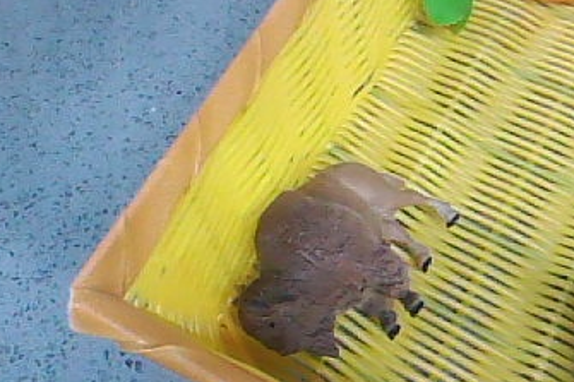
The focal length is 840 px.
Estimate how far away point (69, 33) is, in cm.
38.0
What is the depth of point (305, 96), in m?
0.309
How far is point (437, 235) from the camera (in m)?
0.325
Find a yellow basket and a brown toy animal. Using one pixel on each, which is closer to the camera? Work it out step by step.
Yellow basket: at (552, 117), depth ≈ 36.4 cm
Brown toy animal: at (328, 261), depth ≈ 27.8 cm
Compare the depths: 27.8 < 36.4
Closer to the camera: brown toy animal
